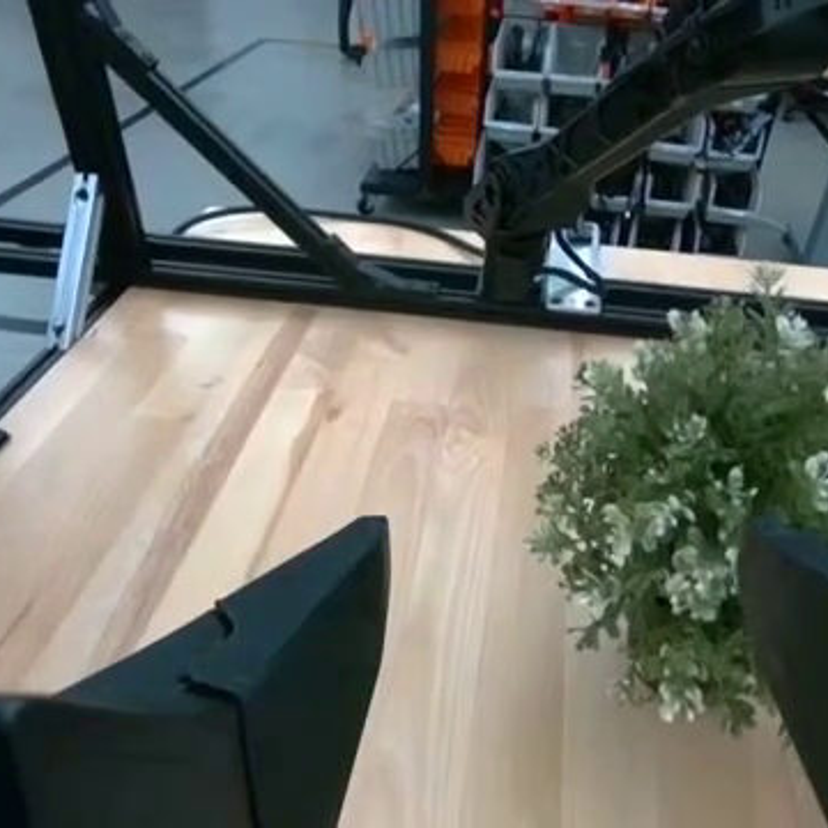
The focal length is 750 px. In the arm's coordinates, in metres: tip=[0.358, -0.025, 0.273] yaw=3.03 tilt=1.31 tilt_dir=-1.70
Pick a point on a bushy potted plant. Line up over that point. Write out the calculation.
Bushy potted plant: at (748, 424)
Going straight down, the gripper lands: below the picture
Gap right in the picture ≈ 0.089 m
Gap up in the picture ≈ 0.148 m
Picture right, in the arm's axes = (cos(yaw), sin(yaw)) = (cos(3.03), sin(3.03)) = (-0.994, 0.111)
Picture up, in the arm's axes = (-sin(yaw), cos(yaw)) = (-0.111, -0.994)
Move = gap right · picture right + gap up · picture up = 0.089 · (-0.994, 0.111) + 0.148 · (-0.111, -0.994) = (-0.105, -0.137) m
Target = tip + move = (0.358, -0.025) + (-0.105, -0.137) = (0.253, -0.162) m
Length of the move = √((-0.105)² + (-0.137)²) = 0.173 m
Lined up to begin with (within 0.02 m)? 0.173 ≥ 0.02, so no
